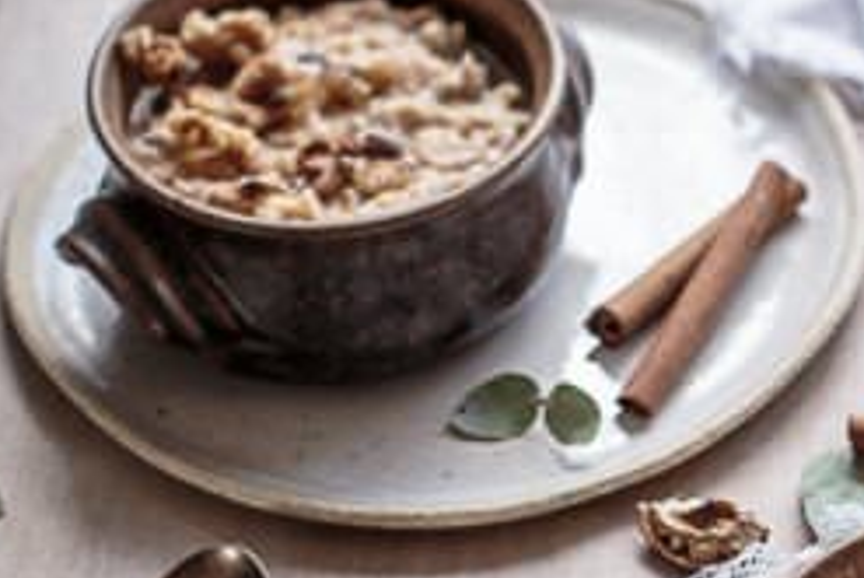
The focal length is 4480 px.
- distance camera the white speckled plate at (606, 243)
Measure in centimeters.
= 106.3
